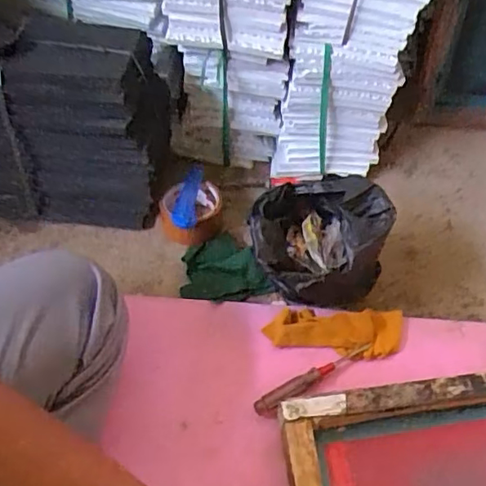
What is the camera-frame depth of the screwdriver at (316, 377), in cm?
69.9
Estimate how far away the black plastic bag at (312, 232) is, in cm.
75.4
